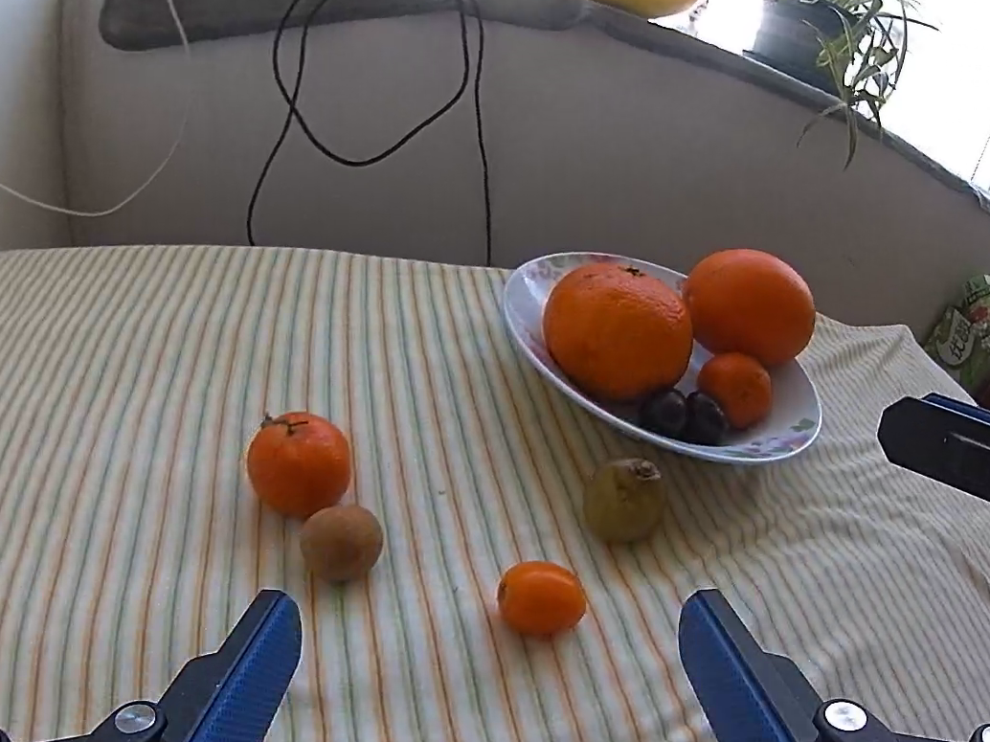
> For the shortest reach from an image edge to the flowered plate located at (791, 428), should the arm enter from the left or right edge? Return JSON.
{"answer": "right"}
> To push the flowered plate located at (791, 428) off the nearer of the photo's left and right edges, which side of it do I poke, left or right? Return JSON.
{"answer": "left"}
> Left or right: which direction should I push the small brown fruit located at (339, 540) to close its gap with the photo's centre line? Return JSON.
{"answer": "right"}
